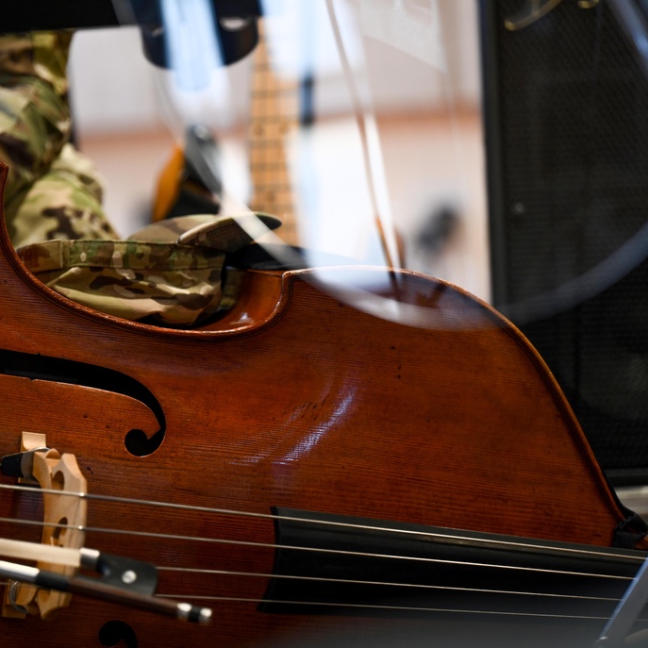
Q1. Tell me which of the surface at (33, 213) and the camouflage cap at (145, 268) is more distant from the lens.
[1] the camouflage cap at (145, 268)
[2] the surface at (33, 213)
A1. [2] the surface at (33, 213)

Q2. depth of the f-hole at (46, 365)
[1] 42.1 centimeters
[2] 88.3 centimeters
[3] 20.0 centimeters
A2. [2] 88.3 centimeters

Q3. Is the surface at (445, 456) less than 40 centimeters out from the lens?
[1] Yes
[2] No
A3. [2] No

